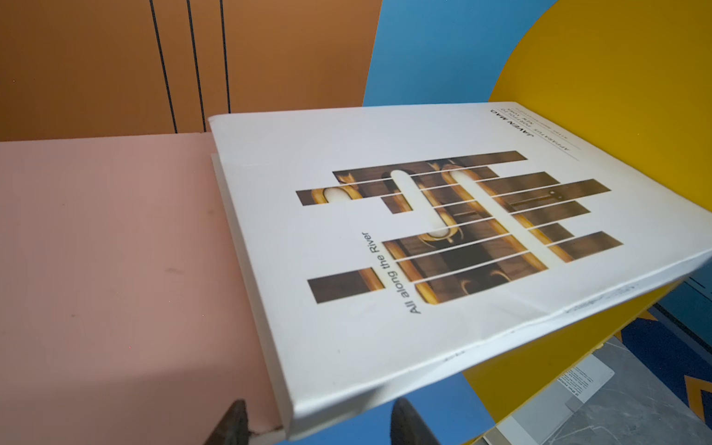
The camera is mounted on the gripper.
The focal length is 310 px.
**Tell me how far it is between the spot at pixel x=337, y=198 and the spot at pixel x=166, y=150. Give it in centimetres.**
around 12.9 cm

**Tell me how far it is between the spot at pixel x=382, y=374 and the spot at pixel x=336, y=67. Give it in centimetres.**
around 43.2 cm

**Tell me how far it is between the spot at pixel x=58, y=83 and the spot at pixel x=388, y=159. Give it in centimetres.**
around 39.4 cm

